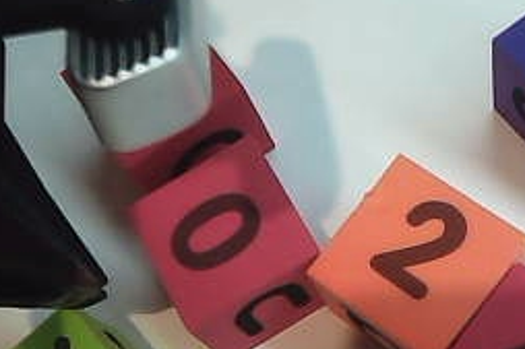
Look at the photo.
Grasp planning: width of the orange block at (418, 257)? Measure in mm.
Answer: 49mm
